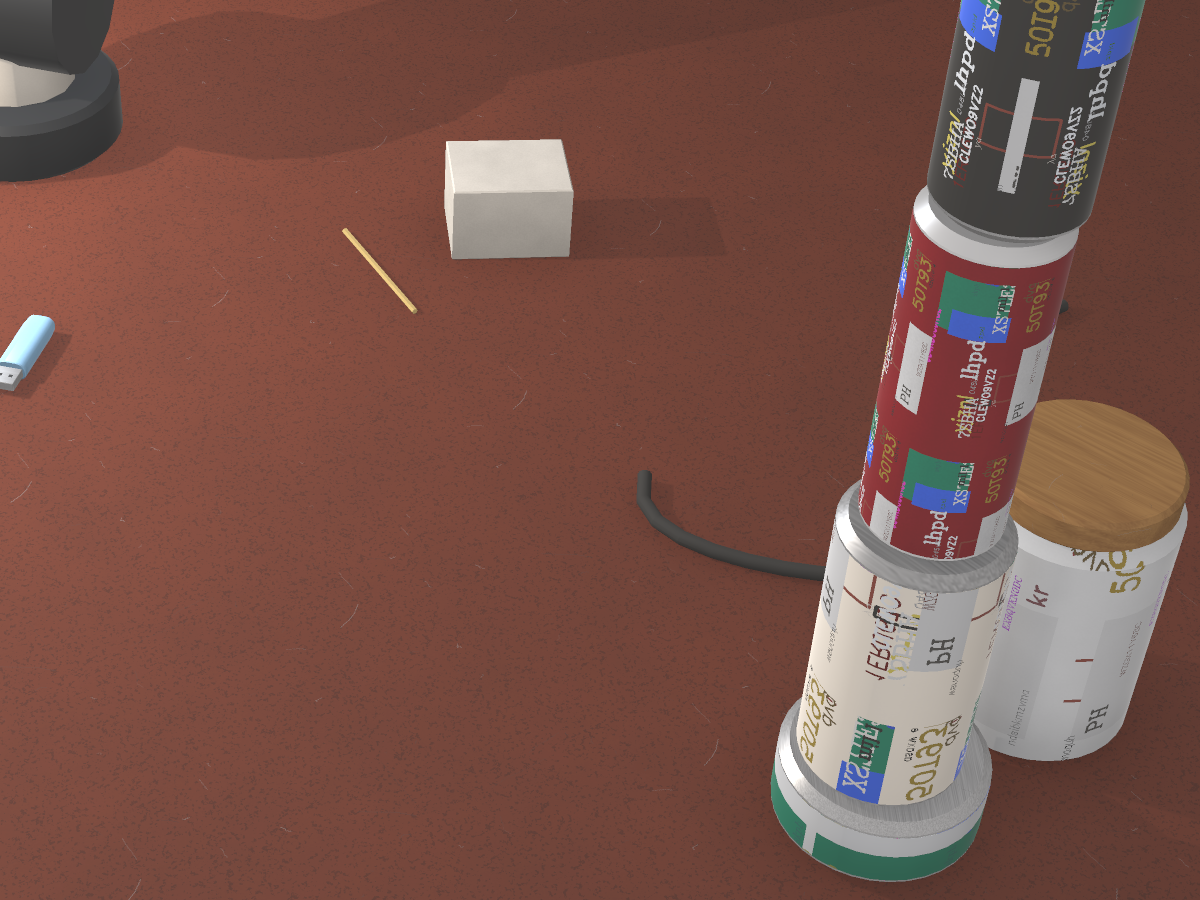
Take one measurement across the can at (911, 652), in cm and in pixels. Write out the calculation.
Actual size ≈ 6.5 cm
Endpoints: (814, 630), (986, 670)
Size in the image = √((986 − 814)² + (670 − 630)²) = 177 px
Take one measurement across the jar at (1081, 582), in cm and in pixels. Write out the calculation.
Actual size ≈ 14.8 cm
Endpoints: (1037, 759), (1124, 411)
Size in the image = √((1124 − 1037)² + (759 − 411)²) = 359 px
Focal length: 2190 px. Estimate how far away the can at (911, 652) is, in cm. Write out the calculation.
Depth = focal length × actual size / size in the image = 2190 × 6.5 / 177 = 80.4 cm
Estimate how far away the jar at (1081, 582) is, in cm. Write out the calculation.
Depth = focal length × actual size / size in the image = 2190 × 14.8 / 359 = 90.3 cm
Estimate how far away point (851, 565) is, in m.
0.778
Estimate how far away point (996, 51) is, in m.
0.646
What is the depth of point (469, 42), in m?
1.334
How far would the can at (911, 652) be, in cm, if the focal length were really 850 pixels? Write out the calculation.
Depth = focal length × actual size / size in the image = 850 × 6.5 / 177 = 31.2 cm
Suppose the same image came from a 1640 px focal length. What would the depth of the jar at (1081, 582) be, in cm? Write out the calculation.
Depth = focal length × actual size / size in the image = 1640 × 14.8 / 359 = 67.6 cm
